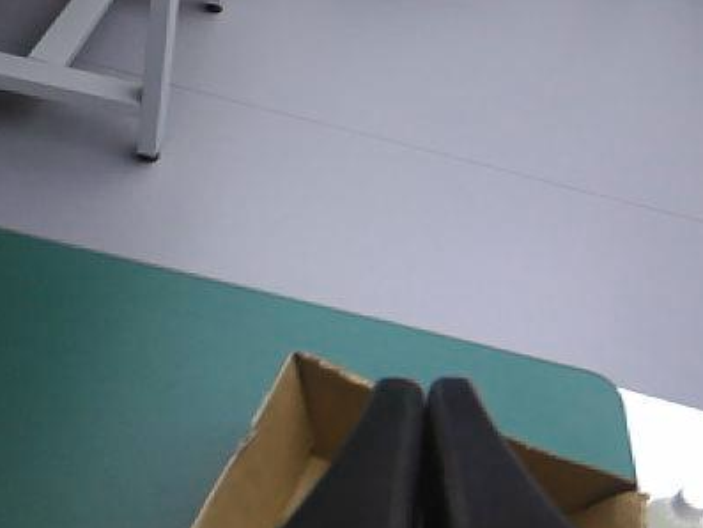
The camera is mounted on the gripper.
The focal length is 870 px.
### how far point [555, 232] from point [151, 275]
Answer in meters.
roughly 1.544m

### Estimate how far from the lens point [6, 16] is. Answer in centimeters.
roughly 240.1cm

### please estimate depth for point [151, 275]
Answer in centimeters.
roughly 86.4cm

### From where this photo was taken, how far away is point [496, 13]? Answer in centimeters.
roughly 327.2cm

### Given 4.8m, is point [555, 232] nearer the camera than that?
yep

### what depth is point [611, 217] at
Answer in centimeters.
roughly 234.5cm

